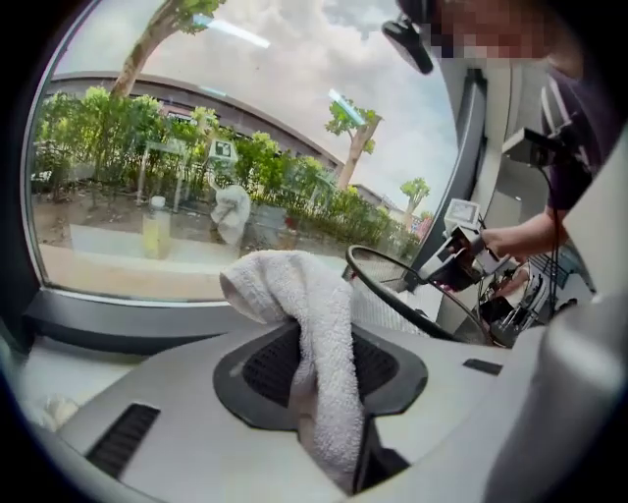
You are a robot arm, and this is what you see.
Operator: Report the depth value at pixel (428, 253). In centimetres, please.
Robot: About 88.8 centimeters.
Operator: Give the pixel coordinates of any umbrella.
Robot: No umbrella in view.
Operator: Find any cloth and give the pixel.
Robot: (306, 305)
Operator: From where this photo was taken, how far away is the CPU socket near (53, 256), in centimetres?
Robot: Not in view.
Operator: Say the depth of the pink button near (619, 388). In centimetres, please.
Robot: No pink button visible.
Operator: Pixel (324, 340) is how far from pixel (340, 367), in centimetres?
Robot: About 1.9 centimeters.
